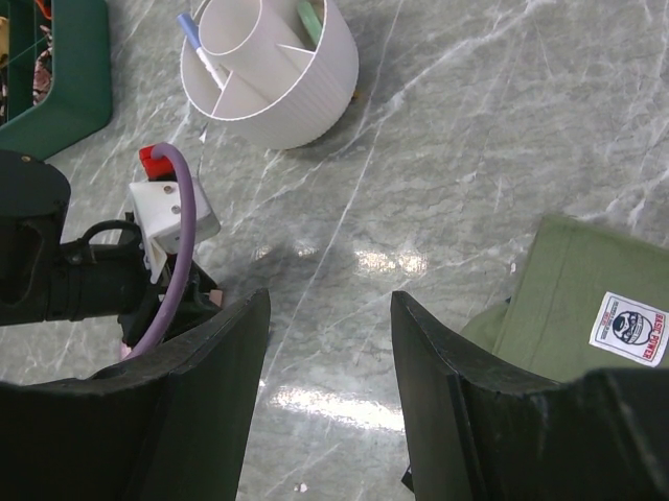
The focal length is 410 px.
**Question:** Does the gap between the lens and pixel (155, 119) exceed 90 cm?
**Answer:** no

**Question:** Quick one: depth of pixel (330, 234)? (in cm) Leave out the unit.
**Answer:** 39.2

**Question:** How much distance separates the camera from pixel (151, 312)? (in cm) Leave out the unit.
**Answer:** 30.6

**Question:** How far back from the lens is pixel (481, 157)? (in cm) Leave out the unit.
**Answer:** 34.5

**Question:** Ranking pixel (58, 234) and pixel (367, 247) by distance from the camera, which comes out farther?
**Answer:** pixel (367, 247)

